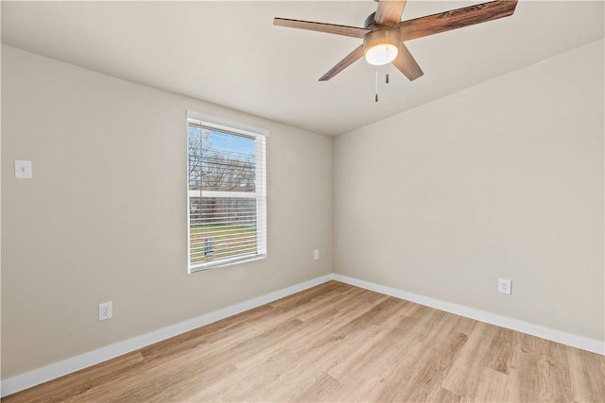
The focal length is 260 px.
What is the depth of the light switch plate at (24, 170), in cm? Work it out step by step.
Edge pixels: (23, 160), (23, 179)
Real size ≈ 12.1 cm
Apparent size = 179 − 160 = 19 px
Depth = focal length × real size / apparent size = 260 × 12.1 / 19 = 165.6 cm
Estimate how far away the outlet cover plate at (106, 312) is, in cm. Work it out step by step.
Edge pixels: (105, 302), (105, 320)
Real size ≈ 13.6 cm
Apparent size = 320 − 302 = 18 px
Depth = focal length × real size / apparent size = 260 × 13.6 / 18 = 196.4 cm
